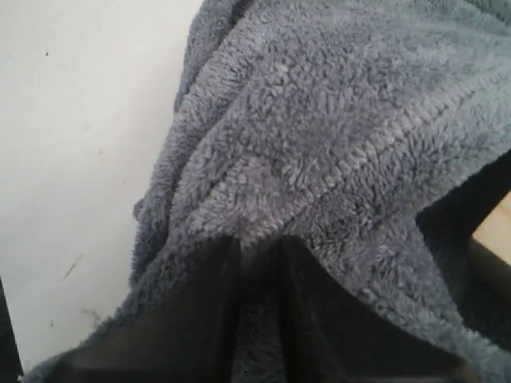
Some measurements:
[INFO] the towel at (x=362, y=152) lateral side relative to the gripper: Right
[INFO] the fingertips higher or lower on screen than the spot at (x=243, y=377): Higher
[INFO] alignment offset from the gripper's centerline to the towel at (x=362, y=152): Right 3.1 centimeters; up 3.9 centimeters
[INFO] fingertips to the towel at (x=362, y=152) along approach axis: 1.2 centimeters
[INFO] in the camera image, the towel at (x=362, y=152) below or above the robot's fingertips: Above
